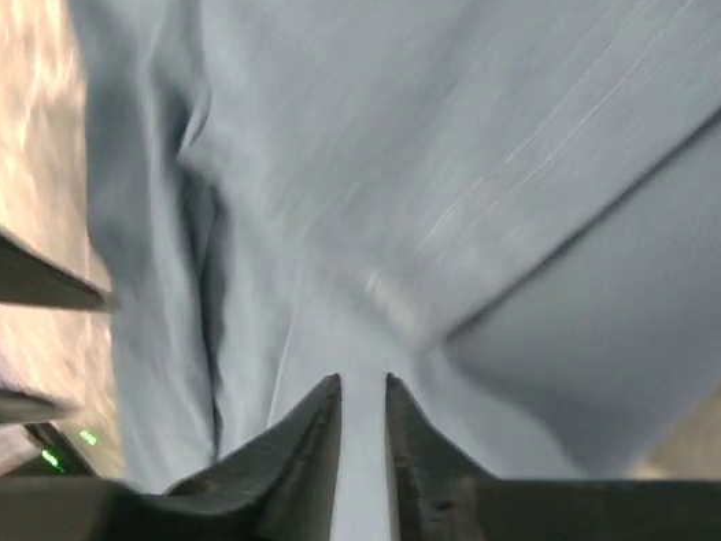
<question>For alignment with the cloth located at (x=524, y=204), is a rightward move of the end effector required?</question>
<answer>yes</answer>
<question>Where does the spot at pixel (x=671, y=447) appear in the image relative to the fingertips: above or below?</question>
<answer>below</answer>
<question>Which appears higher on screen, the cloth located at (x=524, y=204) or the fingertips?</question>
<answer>the cloth located at (x=524, y=204)</answer>
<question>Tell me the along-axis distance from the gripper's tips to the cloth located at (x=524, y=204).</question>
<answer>2.3 cm</answer>
